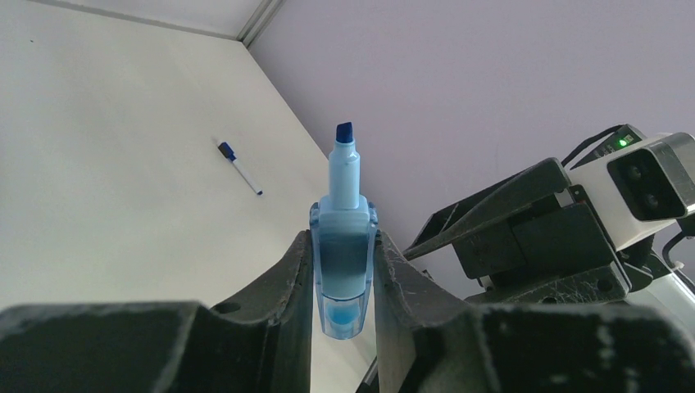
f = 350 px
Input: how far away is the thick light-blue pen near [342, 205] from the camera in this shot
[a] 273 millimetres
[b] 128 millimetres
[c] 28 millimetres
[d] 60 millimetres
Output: b
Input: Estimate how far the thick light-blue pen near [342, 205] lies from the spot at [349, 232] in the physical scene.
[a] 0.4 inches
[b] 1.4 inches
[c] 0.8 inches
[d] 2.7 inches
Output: a
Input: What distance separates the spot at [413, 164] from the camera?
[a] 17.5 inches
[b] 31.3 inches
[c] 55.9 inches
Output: b
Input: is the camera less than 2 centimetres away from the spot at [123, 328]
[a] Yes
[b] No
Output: b
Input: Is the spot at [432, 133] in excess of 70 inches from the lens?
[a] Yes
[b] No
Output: b
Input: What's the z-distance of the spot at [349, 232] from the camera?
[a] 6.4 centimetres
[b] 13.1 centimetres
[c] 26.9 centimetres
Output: b
